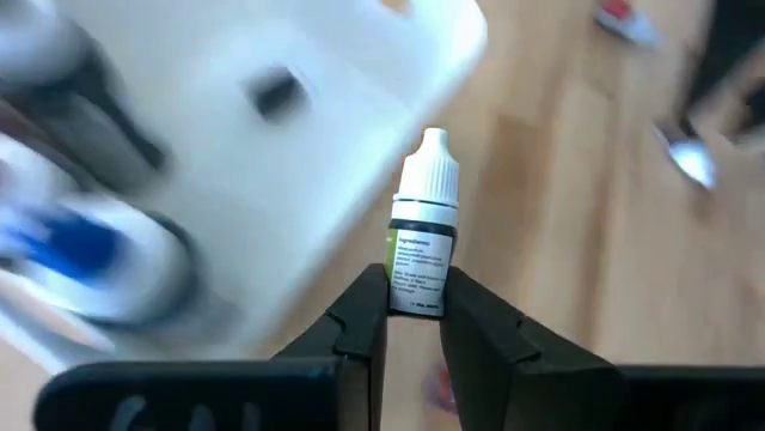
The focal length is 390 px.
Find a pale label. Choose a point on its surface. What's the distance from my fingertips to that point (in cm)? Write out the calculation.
Where the fingertips would meet: pixel (421, 287), depth ≈ 11.0 cm
Pale label: pixel (421, 246), depth ≈ 9.3 cm
Ahead = object depth - fingertip depth = 9.3 - 11.0 = -1.7 cm
Right of the fingertips ≈ -0.1 cm
Down from the fingertips ≈ -1.3 cm
Total distance = √(ahead² + right² + down²) = √((-1.7)² + (-0.1)² + (-1.3)²) = 2.1 cm
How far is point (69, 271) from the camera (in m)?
0.083
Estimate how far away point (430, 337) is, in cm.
19.7
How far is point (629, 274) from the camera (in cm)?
22.9
